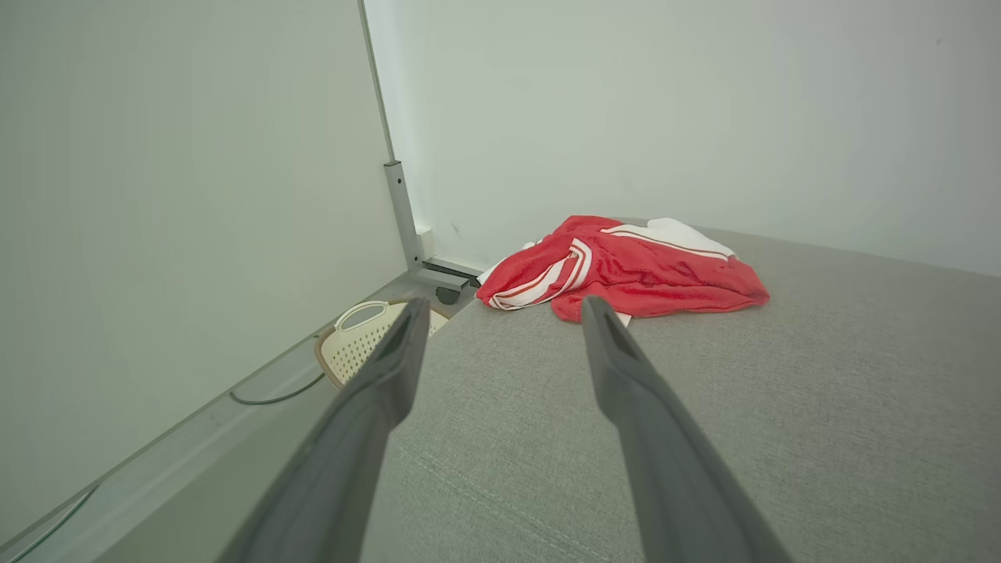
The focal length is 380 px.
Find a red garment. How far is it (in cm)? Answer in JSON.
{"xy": [661, 270], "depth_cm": 39.1}
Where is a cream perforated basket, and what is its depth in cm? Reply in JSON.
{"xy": [346, 345], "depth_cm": 75.8}
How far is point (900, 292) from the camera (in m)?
0.353
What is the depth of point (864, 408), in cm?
25.5
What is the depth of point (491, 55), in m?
0.768
